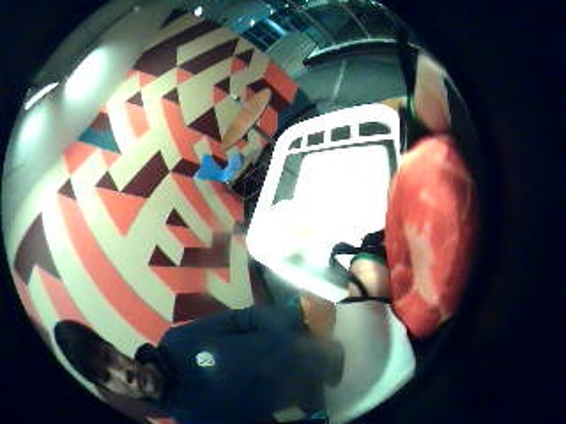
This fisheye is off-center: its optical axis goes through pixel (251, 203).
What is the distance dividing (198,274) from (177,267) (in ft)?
0.792

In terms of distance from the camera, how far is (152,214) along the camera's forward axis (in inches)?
52.29

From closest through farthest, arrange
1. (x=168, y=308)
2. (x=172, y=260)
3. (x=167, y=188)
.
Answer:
(x=168, y=308)
(x=172, y=260)
(x=167, y=188)

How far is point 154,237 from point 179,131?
1606 mm

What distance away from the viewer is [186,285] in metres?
1.115

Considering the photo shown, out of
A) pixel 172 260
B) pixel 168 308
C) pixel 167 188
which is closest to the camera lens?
pixel 168 308

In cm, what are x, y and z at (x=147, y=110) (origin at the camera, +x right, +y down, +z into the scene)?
(-150.5, -134.9, 142.5)

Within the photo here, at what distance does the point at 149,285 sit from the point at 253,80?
3263 mm

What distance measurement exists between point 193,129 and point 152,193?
1.211 meters

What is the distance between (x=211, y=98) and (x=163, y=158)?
4.075 feet

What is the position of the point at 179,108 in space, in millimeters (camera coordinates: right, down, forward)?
(-1106, -1460, 1692)

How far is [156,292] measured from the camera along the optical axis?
867 millimetres

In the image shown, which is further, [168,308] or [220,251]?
[220,251]

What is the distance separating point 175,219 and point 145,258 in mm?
609

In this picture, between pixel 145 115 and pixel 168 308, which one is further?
pixel 145 115

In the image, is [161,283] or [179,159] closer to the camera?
[161,283]

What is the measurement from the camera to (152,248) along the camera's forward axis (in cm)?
111.4

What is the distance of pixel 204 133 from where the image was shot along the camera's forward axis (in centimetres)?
206.9

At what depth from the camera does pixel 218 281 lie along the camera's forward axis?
1393 mm

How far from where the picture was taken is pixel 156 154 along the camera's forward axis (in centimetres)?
168.7

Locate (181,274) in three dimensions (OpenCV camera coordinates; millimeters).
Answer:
(-687, 713, 1157)

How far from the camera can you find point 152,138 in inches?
62.87

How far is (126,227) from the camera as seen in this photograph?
39.77 inches
